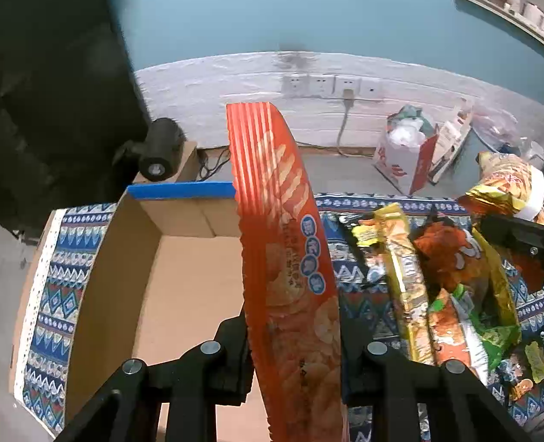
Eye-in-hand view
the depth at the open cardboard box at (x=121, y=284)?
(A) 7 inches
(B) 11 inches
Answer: B
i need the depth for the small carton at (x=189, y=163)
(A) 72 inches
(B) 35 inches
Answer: B
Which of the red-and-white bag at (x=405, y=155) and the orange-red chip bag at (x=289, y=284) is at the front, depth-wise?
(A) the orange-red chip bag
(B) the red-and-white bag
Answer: A
